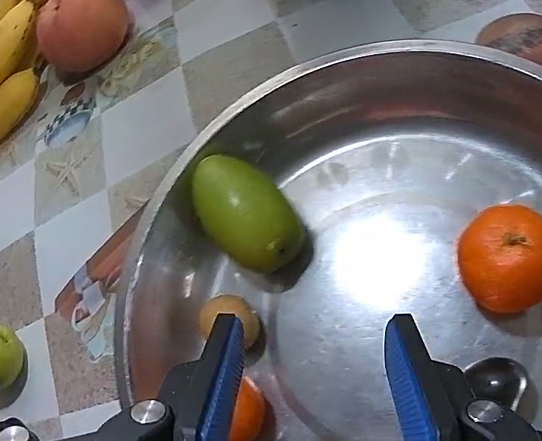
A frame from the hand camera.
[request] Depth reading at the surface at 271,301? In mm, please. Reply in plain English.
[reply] In camera coordinates, the surface at 271,301 has a depth of 203 mm.
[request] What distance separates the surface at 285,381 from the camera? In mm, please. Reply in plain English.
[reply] From the lens, the surface at 285,381 is about 189 mm away.
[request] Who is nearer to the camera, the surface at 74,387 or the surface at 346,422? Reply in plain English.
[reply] Of the two, the surface at 74,387 and the surface at 346,422, the one nearest the camera is the surface at 346,422.
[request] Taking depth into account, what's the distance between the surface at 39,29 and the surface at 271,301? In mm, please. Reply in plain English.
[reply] The distance of the surface at 39,29 from the surface at 271,301 is about 266 mm.
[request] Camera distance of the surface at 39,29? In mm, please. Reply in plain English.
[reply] The surface at 39,29 appears at a camera distance of 290 mm.
